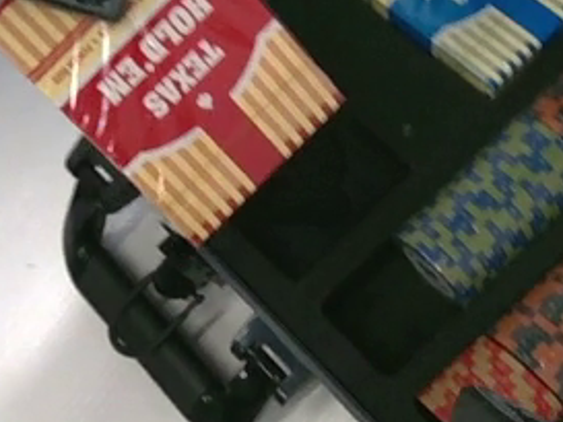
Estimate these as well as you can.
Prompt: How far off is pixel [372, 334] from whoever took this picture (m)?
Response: 0.316

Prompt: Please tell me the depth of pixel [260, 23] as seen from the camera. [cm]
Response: 24.6

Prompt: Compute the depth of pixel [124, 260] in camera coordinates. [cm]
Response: 38.6

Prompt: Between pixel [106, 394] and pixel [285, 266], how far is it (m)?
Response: 0.116

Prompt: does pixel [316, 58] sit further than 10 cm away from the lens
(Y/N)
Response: Y

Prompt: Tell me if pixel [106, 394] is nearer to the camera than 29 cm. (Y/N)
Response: N

